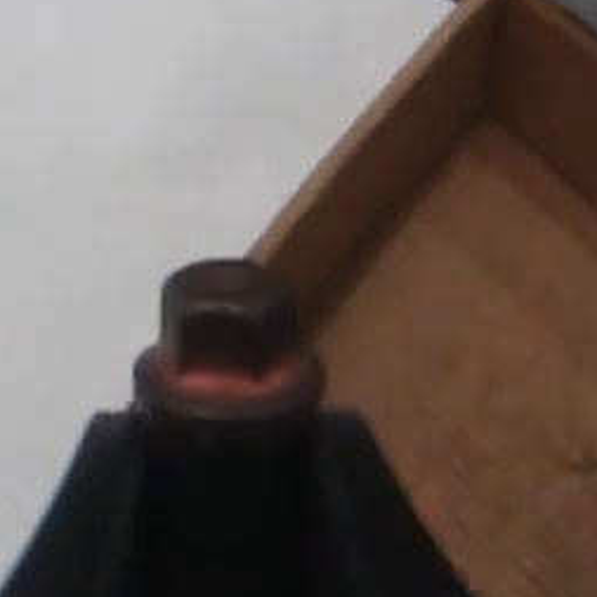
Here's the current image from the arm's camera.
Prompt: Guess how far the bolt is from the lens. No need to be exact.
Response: ~4 in.

